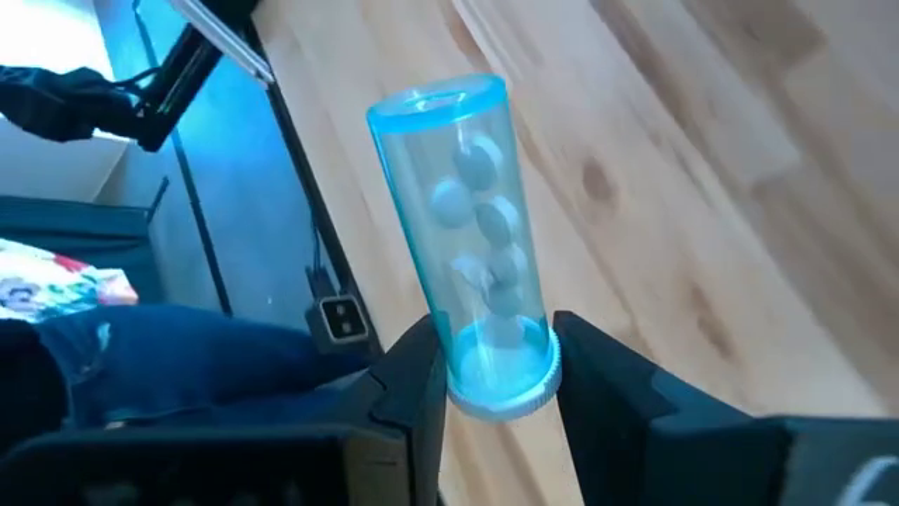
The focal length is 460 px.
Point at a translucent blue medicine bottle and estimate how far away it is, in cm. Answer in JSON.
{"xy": [441, 124], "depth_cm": 7.5}
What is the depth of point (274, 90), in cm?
54.6
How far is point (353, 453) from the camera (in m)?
0.037
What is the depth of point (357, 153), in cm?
46.6
